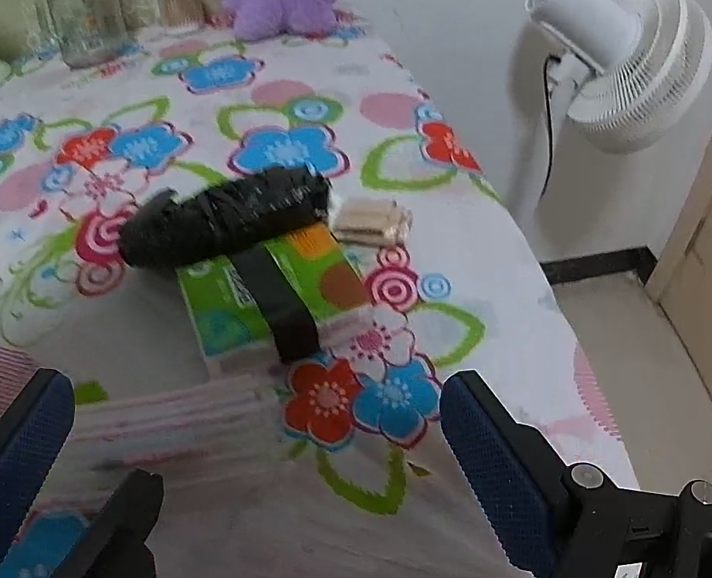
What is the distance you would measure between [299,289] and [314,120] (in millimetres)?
195

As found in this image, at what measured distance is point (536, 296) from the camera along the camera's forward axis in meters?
0.233

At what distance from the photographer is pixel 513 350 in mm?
211

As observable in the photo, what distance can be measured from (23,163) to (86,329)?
0.700 feet

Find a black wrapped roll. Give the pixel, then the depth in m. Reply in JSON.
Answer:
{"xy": [229, 217], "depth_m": 0.219}

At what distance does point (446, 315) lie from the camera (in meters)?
0.225

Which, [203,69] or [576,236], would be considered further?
[576,236]

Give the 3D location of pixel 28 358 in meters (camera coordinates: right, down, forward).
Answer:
(-0.158, 0.039, 0.192)

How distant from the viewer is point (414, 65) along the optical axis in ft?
2.298

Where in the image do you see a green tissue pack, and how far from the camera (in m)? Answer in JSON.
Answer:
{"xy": [268, 302], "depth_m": 0.194}

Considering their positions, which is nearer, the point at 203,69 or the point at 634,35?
the point at 203,69

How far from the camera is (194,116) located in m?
0.353

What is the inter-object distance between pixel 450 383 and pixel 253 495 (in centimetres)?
9.2

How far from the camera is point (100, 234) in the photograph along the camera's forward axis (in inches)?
10.03

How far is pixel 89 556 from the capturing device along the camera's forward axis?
72 millimetres

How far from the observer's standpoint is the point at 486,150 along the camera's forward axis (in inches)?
33.49

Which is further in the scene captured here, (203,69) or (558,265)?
(558,265)

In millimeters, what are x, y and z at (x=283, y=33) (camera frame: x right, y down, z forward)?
(-74, -297, 494)

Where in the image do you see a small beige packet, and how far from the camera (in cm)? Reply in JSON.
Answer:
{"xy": [372, 221], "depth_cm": 24.3}

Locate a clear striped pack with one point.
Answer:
(175, 425)
